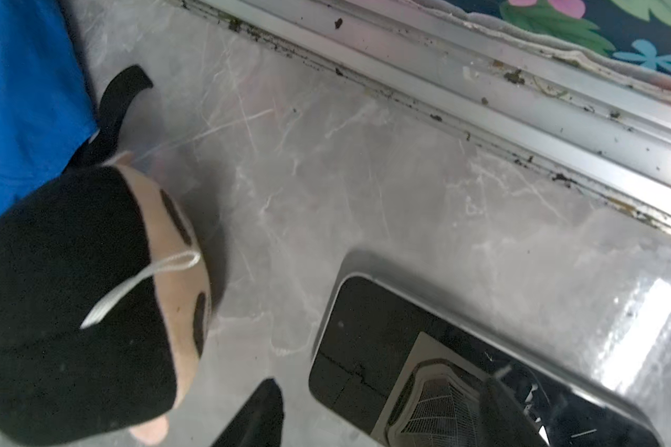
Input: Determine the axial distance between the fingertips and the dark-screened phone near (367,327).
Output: 2.5 inches
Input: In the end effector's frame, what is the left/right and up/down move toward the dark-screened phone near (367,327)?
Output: 0.1 inches left and 1.7 inches down
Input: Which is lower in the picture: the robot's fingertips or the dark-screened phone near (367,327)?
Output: the robot's fingertips
